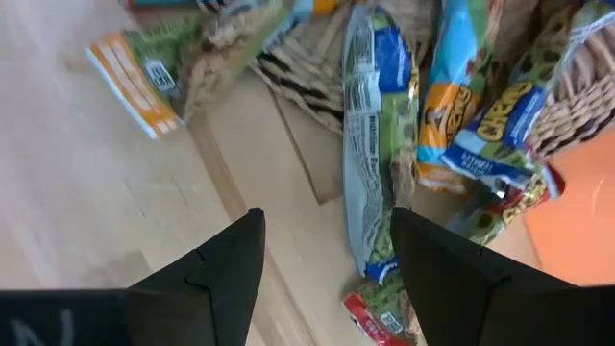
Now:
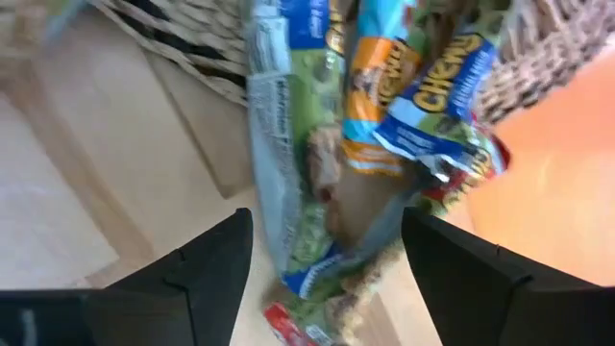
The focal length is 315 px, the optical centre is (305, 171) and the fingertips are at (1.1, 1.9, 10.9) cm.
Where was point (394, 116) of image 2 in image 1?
[459, 144]
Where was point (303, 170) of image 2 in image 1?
[387, 182]
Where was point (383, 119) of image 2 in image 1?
[449, 146]
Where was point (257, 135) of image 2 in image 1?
[348, 157]
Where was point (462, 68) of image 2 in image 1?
[517, 108]
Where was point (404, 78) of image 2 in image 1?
[467, 115]
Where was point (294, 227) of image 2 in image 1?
[376, 227]
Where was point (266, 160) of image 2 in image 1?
[353, 175]
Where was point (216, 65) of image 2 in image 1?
[321, 104]
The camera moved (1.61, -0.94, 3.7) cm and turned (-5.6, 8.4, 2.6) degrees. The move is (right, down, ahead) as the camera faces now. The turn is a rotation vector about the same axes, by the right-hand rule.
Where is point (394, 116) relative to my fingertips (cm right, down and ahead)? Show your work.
Match in image 1: (459, 144)
Lens distortion: small
With the camera's turn undone = (459, 144) rotated by (5.6, -8.4, -2.6) degrees = (405, 109)
Shift in x = 405 - 394 = 11 px
Pixels from centre = 405 - 305 = 100 px
Depth = (focal length * move right - pixels from centre * move ahead) / shift = (315 * 1.61 - 100 * 3.7) / 11 = (507.15 - 370) / 11 = 137.15 / 11 = 12.5 cm
Right of the camera = (x - centre x) * depth / focal length = (394 - 305) * 12.5 / 315 = 3.5 cm
Down from the camera = (y - centre y) * depth / focal length = (116 - 171) * 12.5 / 315 = -2.2 cm
From the fingertips = (right, down, depth) - fingertips = (3.5, -2.2, 12.5) - (1.1, 1.9, 10.9) = (2.4, -4.1, 1.6) cm
Would closing now pinch that exact spot? no
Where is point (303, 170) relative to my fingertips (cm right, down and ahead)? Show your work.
Match in image 1: (387, 182)
Lens distortion: small
With the camera's turn undone = (387, 182) rotated by (5.6, -8.4, -2.6) degrees = (339, 149)
Shift in x = 339 - 303 = 36 px
Pixels from centre = 339 - 305 = 34 px
Depth = (focal length * move right - pixels from centre * move ahead) / shift = (315 * 1.61 - 34 * 3.7) / 36 = (507.15 - 125.8) / 36 = 381.35 / 36 = 10.6 cm
Right of the camera = (x - centre x) * depth / focal length = (303 - 305) * 10.6 / 315 = -0.1 cm
Down from the camera = (y - centre y) * depth / focal length = (170 - 171) * 10.6 / 315 = 0.0 cm
From the fingertips = (right, down, depth) - fingertips = (-0.1, 0.0, 10.6) - (1.1, 1.9, 10.9) = (-1.2, -1.9, -0.3) cm
Would closing now pinch that exact spot? no
